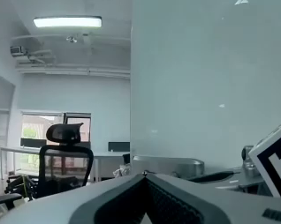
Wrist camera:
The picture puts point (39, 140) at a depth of 3.05 m.
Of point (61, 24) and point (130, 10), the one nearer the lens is point (61, 24).
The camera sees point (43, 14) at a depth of 2.34 m.
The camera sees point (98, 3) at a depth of 2.29 m.
